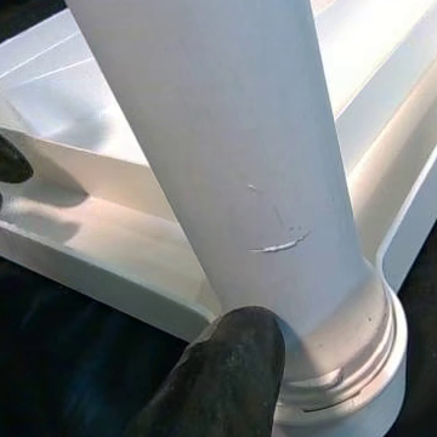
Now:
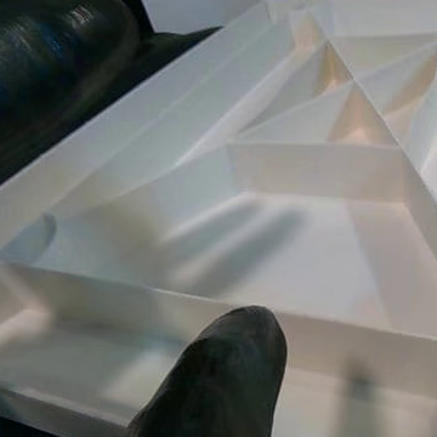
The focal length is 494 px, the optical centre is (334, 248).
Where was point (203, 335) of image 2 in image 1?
on the gripper
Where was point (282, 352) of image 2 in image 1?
on the gripper
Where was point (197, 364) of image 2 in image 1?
on the gripper
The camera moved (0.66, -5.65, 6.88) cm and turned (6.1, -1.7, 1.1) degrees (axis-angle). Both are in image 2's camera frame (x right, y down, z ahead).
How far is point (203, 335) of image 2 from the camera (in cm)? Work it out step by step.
In image 1: it moves with the camera, so can't triangulate
Depth ~ 8.5 cm
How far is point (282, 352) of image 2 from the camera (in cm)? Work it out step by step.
In image 1: it moves with the camera, so can't triangulate
Depth ~ 10.2 cm
